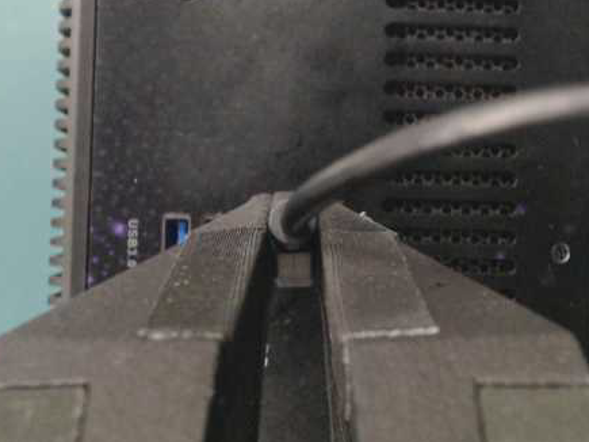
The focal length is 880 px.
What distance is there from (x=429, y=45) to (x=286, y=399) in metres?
0.082

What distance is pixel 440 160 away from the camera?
18.9cm

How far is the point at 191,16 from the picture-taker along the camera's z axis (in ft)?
0.605

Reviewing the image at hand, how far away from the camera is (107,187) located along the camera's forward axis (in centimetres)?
18.4

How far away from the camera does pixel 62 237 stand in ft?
0.609

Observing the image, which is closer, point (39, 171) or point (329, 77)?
point (329, 77)

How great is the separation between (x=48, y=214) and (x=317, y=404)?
8.42 inches

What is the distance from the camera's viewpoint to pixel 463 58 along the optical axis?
191mm

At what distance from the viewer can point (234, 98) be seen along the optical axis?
0.185m

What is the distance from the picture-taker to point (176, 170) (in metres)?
0.185

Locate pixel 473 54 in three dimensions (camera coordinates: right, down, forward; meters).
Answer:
(0.039, -0.036, 0.190)

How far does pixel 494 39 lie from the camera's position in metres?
0.193

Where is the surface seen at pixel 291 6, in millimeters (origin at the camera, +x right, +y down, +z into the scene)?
(-1, -46, 186)

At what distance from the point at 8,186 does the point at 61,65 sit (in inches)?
7.71

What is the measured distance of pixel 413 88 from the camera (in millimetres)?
191

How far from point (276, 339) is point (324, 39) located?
0.065m

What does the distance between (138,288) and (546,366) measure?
0.049 meters

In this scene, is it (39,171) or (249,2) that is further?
(39,171)

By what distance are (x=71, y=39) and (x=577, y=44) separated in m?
0.109

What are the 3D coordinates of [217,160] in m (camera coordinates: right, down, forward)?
(-0.016, -0.013, 0.186)

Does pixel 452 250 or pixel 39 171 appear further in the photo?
pixel 39 171
